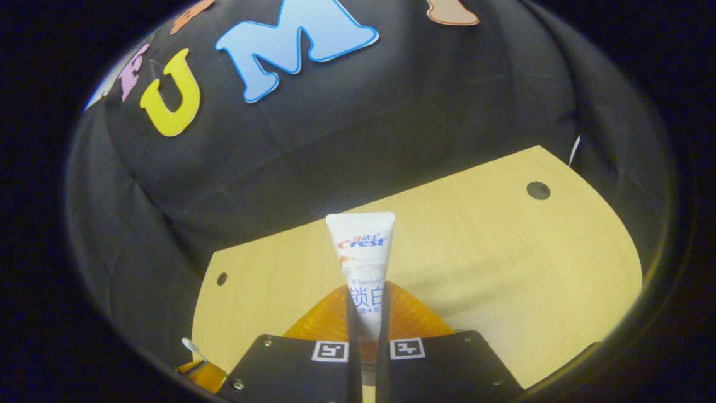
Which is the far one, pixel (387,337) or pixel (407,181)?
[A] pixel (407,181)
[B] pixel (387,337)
A

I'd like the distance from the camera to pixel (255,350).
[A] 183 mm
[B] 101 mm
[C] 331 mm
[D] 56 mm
D

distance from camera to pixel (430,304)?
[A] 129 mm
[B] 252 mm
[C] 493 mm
B

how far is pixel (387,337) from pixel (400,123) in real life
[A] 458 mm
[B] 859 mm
A

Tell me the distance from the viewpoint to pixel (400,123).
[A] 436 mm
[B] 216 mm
A

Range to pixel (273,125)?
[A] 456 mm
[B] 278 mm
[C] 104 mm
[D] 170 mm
A

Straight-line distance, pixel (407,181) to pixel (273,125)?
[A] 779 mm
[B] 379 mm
B

